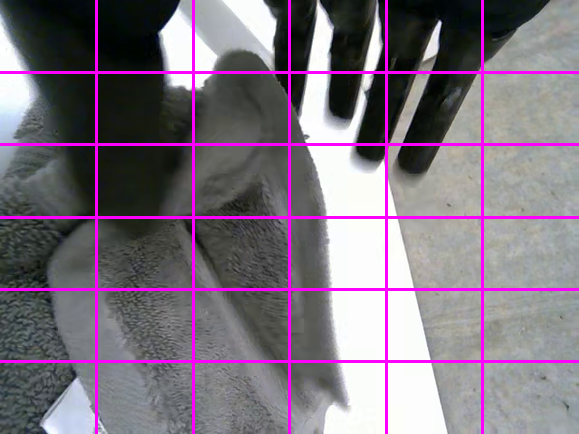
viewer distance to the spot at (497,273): 60.0 centimeters
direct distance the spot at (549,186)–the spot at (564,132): 10.4 centimeters
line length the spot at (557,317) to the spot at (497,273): 10.2 centimeters
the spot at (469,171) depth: 68.4 centimeters
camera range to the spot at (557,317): 53.3 centimeters
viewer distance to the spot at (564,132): 61.3 centimeters
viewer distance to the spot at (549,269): 55.9 centimeters
